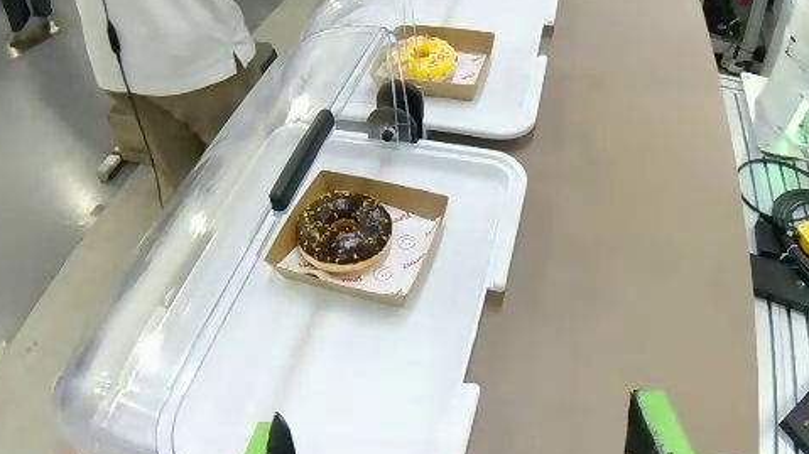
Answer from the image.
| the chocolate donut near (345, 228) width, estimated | 9 centimeters |
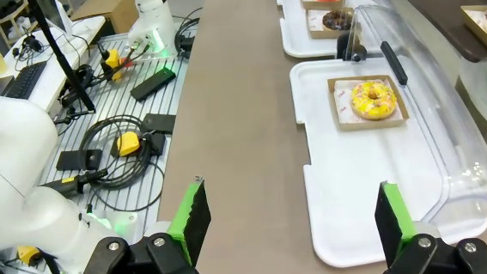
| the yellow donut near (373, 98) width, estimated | 9 centimeters |
